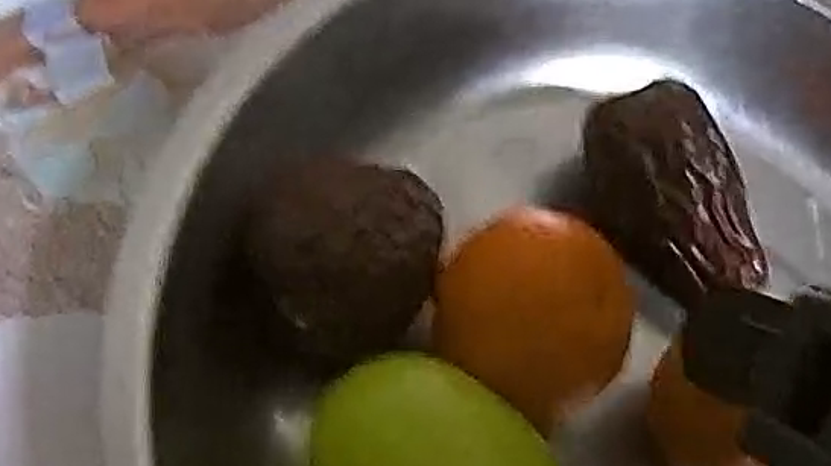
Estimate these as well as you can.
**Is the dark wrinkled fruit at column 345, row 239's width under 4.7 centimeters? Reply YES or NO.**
YES

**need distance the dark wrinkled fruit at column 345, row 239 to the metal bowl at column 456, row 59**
around 6.4 centimeters

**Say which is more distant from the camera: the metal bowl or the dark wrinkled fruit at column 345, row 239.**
the metal bowl

